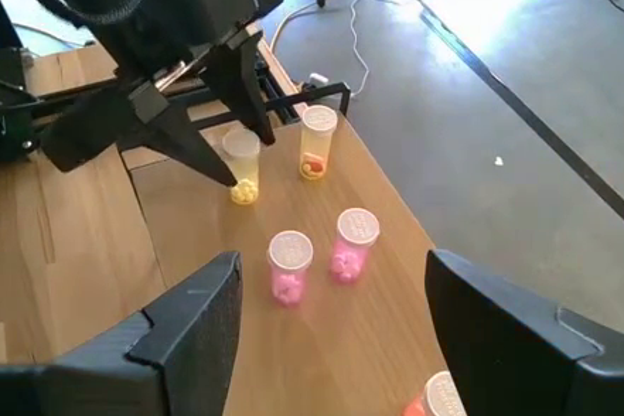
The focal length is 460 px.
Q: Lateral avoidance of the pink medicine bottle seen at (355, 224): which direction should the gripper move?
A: Left.
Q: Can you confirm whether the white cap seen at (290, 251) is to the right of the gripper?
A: No.
